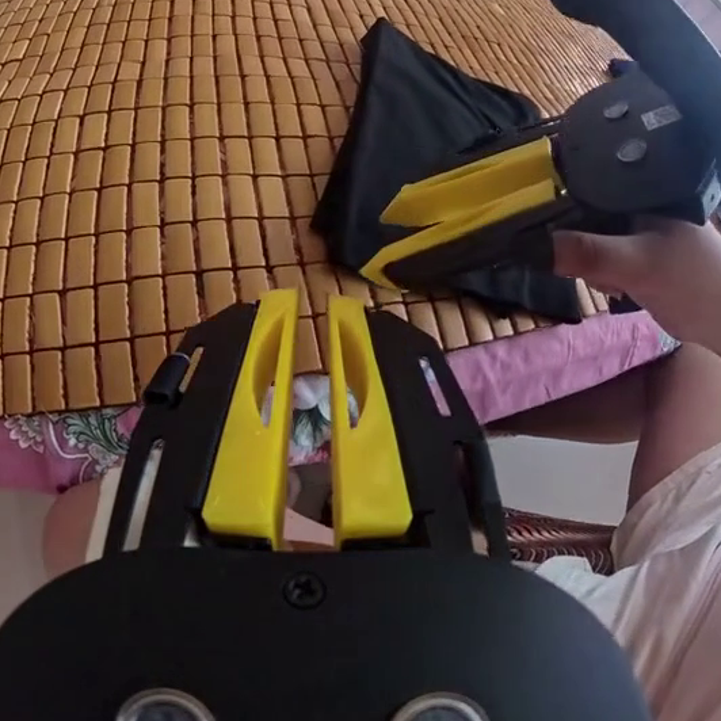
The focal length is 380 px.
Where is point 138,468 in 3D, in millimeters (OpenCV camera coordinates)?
(-43, 23, 68)

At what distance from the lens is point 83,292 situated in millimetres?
210

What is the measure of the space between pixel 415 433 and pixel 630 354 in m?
0.46

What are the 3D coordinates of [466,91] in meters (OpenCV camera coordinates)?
(0.135, -0.308, 0.368)

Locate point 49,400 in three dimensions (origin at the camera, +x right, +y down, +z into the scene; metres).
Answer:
(-0.195, 0.034, 0.194)

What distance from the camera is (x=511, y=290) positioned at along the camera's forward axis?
1.013ft

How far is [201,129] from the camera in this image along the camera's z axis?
0.26m

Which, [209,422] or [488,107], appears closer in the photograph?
[209,422]

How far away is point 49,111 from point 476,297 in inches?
16.17

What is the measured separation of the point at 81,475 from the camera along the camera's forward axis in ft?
0.70

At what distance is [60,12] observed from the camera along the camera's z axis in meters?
0.23

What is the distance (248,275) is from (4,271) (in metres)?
0.19

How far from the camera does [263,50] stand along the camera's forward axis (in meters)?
0.30

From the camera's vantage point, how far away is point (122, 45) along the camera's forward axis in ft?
0.82

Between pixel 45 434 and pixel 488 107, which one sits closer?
pixel 45 434

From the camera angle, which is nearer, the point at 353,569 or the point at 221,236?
the point at 353,569

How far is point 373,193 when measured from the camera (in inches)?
11.30

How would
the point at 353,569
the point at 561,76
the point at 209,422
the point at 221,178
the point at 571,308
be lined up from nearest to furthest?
the point at 353,569 < the point at 209,422 < the point at 221,178 < the point at 571,308 < the point at 561,76

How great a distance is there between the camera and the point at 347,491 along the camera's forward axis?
0.07 meters

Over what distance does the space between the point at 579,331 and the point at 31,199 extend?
0.50m

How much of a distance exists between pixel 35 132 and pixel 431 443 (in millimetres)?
372

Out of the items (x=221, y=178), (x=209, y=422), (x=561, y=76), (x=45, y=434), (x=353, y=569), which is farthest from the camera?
(x=561, y=76)

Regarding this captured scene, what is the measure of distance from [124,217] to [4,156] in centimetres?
14.0
